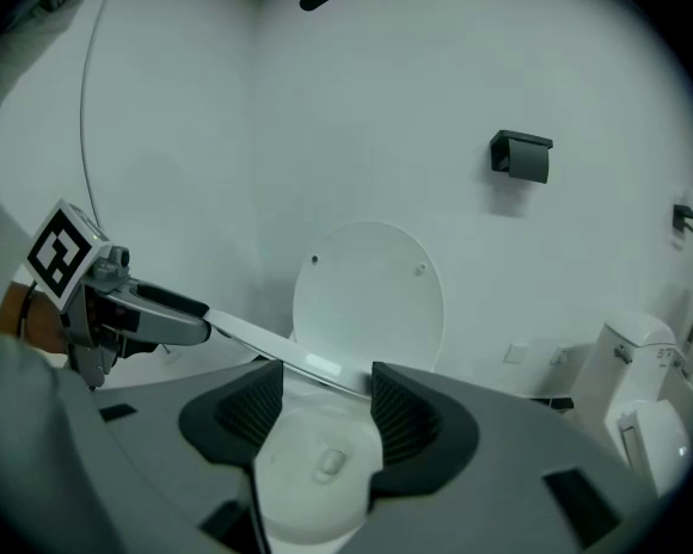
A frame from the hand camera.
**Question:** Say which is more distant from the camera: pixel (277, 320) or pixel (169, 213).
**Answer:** Pixel (277, 320)

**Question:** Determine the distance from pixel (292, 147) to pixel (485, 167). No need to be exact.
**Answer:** Around 765mm

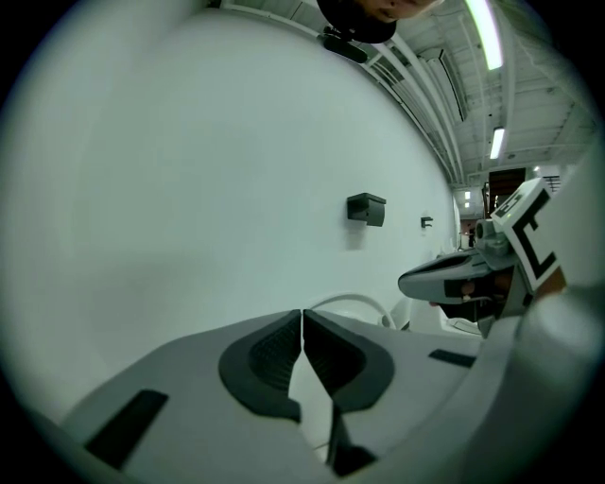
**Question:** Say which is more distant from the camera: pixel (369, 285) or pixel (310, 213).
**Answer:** Pixel (369, 285)

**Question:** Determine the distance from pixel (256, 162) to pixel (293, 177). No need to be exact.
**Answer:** Around 140mm

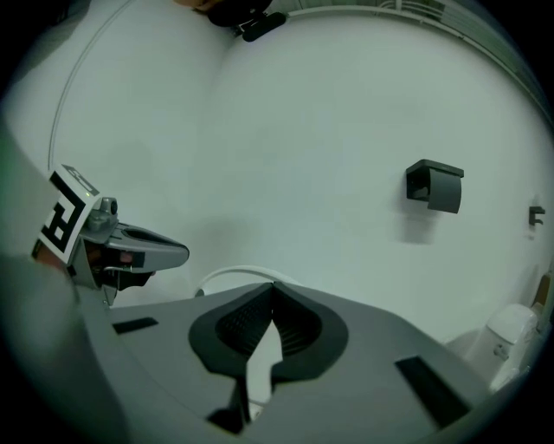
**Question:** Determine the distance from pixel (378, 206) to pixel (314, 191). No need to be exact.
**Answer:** Around 220mm

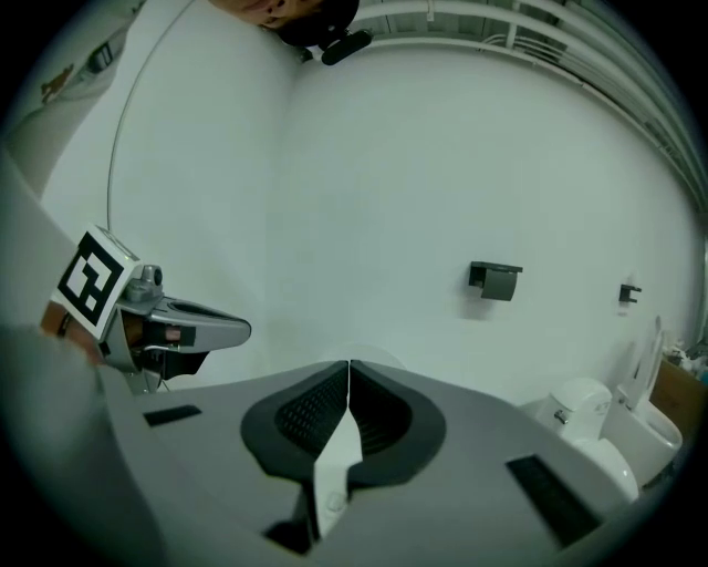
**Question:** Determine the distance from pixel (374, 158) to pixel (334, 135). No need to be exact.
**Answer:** Around 290mm

